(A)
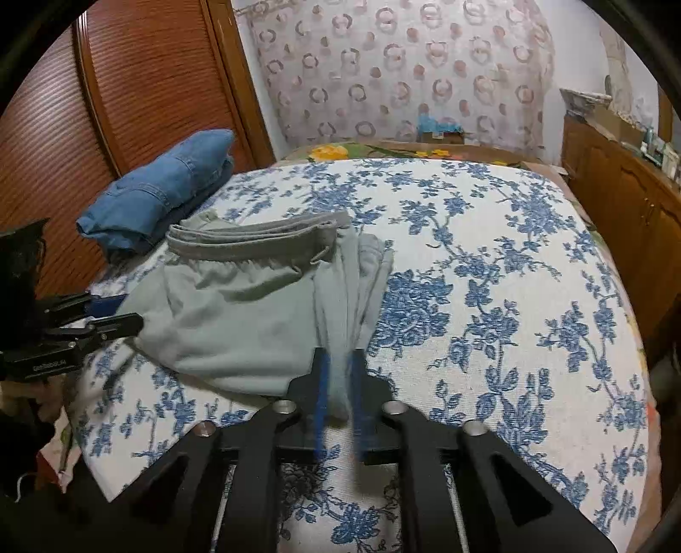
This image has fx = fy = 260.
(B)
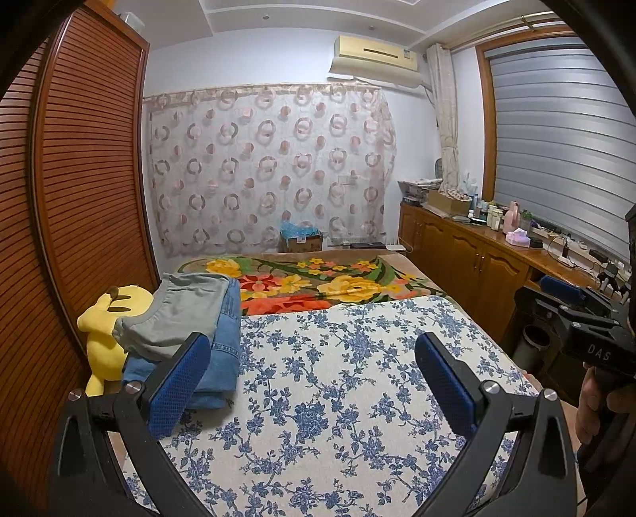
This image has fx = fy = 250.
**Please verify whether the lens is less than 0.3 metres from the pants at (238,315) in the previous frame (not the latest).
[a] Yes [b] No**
a

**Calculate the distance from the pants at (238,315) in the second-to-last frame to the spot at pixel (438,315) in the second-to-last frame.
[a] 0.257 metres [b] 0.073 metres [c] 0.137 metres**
c

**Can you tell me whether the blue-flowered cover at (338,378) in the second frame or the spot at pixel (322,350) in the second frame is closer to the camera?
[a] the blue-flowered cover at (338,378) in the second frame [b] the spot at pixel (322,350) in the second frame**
a

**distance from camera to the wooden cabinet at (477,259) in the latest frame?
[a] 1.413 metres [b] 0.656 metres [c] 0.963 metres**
a

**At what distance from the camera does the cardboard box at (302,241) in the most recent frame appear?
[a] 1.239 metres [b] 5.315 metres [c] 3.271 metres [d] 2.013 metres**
d

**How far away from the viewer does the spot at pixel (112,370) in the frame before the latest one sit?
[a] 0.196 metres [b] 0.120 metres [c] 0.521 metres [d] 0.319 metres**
a

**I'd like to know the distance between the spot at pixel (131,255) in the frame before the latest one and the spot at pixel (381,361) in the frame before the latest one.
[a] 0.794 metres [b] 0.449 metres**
b

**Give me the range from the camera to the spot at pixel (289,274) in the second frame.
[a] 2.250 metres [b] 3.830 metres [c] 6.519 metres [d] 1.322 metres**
d

